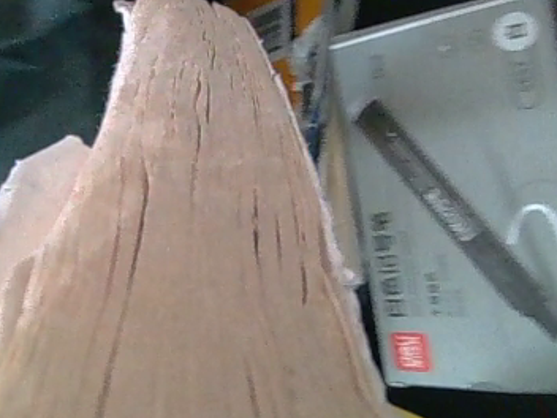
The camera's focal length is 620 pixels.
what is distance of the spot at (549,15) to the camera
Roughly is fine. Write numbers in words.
Two hundred twenty-eight millimetres

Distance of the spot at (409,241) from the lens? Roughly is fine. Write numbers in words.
Two hundred sixty-three millimetres

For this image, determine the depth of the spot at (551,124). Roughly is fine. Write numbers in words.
Two hundred thirty-four millimetres

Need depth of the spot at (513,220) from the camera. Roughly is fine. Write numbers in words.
Two hundred forty-five millimetres

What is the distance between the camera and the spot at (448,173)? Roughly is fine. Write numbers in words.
Two hundred fifty-four millimetres

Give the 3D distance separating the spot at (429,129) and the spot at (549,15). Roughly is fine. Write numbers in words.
Fifty-nine millimetres

